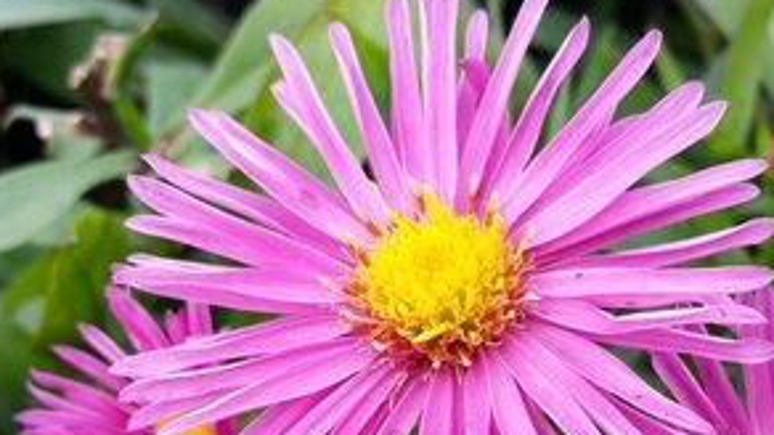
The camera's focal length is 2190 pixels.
The point at (542,351) and the flower head at (441,301): distance? Give it in cm. Roughly is fine. Answer: approximately 1 centimeter
Find out if the flower head at (441,301) is farther than 30 centimeters from the camera Answer: no
How far does the yellow disc floret at (438,285) lie from the point of view of this shot? Give it in cm. Roughly is fine. Answer: approximately 17 centimeters
What's the camera's distance to the point at (542,351)? Give it in cm. Roughly is fine. Answer: approximately 17 centimeters
For this image, determine the depth of the point at (287,377). Give it in cm. Roughly is fine. Answer: approximately 17 centimeters
